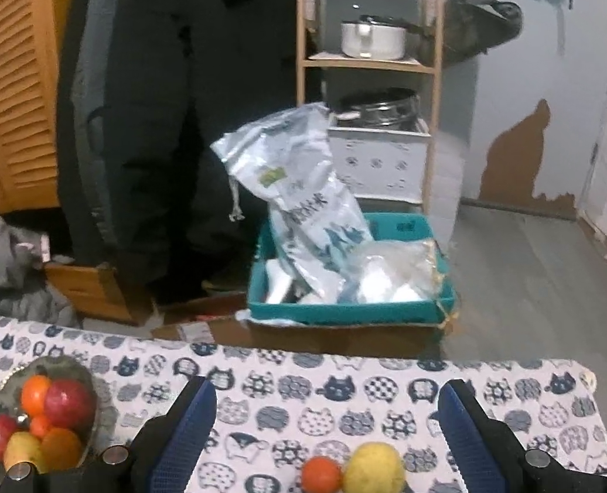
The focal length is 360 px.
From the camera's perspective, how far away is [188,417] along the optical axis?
89 millimetres

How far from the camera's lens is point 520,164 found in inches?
56.82

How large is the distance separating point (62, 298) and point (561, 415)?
1278 millimetres

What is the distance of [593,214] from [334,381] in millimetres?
1717

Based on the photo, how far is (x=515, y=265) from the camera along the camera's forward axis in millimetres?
1209

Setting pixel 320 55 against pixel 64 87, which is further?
pixel 320 55

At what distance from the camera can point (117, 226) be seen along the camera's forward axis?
64.6 centimetres

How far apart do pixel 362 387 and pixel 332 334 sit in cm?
19.3

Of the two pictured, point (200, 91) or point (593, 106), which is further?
point (593, 106)

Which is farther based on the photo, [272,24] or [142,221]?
[272,24]

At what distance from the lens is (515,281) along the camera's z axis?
3.726ft

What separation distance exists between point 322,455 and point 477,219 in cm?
141.9

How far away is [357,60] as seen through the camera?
0.687 m

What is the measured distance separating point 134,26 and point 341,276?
601 mm

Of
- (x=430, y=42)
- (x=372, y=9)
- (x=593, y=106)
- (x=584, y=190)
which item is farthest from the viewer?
(x=584, y=190)

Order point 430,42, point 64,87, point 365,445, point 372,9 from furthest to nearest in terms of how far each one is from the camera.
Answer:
1. point 372,9
2. point 430,42
3. point 64,87
4. point 365,445

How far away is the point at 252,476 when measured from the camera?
333 millimetres

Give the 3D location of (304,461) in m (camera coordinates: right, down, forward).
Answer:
(-0.001, 0.236, 0.349)

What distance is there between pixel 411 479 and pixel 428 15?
3.370 feet

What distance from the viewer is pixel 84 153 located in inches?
23.91

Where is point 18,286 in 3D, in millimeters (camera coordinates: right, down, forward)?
(-828, 81, 803)

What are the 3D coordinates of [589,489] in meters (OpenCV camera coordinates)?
(0.068, 0.056, 0.050)

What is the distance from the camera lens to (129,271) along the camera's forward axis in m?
0.692
